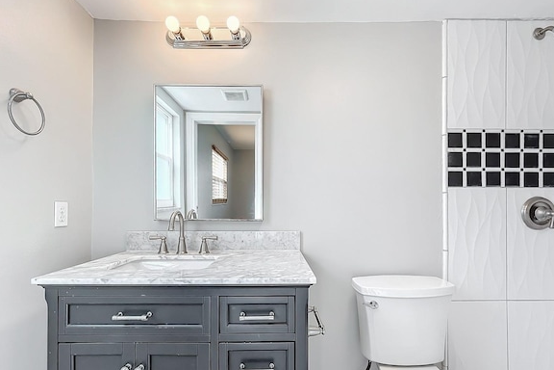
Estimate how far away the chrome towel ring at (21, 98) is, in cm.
136.1
